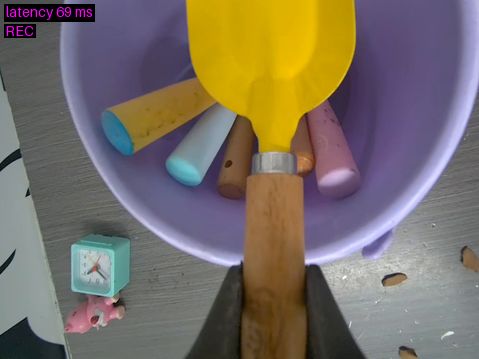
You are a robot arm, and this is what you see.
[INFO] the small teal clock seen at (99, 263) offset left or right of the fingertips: 21 cm left
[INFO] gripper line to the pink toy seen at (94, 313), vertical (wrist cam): 24 cm down
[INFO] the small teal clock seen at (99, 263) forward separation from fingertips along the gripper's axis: 15 cm
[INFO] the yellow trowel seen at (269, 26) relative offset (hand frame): 0 cm left, 8 cm up, 5 cm forward
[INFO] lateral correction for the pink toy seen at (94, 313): left
